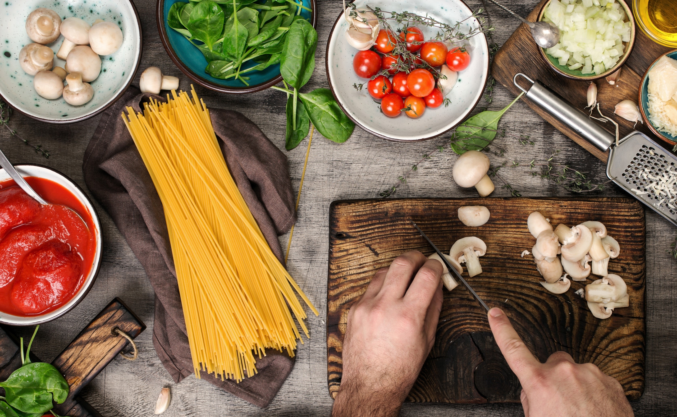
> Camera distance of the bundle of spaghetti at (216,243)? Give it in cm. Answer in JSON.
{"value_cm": 43.9}
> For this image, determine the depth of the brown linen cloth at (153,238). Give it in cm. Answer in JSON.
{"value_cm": 46.0}
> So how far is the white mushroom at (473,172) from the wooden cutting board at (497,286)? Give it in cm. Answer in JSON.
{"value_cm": 11.1}
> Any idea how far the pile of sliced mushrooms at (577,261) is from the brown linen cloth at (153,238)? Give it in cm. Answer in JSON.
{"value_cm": 39.7}
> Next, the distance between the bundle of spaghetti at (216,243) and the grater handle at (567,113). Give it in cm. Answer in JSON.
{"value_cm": 34.0}
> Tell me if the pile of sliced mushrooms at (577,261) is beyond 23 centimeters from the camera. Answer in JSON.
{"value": true}
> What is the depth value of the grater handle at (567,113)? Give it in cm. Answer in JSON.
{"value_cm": 44.5}
